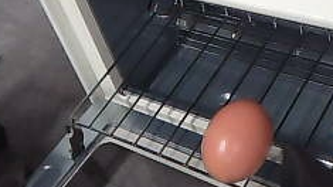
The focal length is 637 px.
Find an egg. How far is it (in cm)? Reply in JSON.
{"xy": [238, 141], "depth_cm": 44.0}
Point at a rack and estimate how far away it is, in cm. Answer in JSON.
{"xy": [282, 87], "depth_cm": 54.4}
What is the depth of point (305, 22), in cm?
34.8
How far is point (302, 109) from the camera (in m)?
0.520
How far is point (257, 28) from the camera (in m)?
0.578
